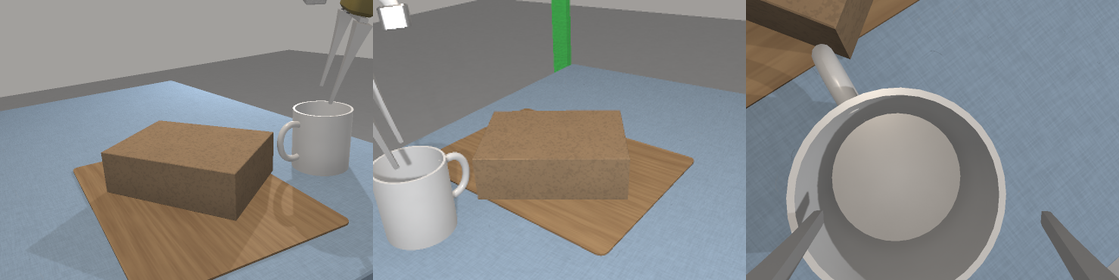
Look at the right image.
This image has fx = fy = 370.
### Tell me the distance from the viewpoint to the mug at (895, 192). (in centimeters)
Depth: 24.2 cm.

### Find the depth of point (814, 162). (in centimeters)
I'd say 17.5 cm.

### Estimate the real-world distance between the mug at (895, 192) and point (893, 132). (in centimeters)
I'd say 3.9 cm.

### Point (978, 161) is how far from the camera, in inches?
7.3 in from the camera.

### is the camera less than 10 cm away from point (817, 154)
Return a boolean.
false

